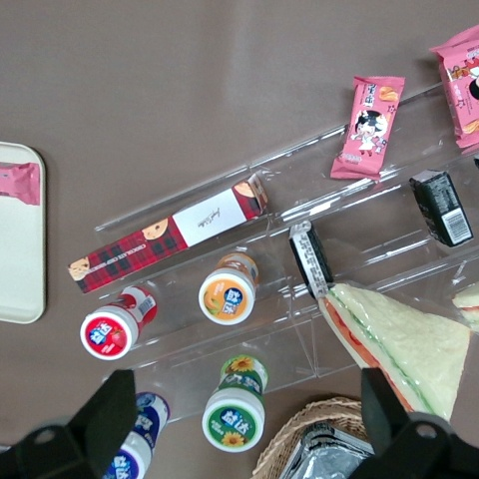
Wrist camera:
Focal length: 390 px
forward reach from fingertips to the sandwich at (418,348) (cm): 17.4
gripper lateral delta to the sandwich at (418,348) (cm; count left as positive): -13.4
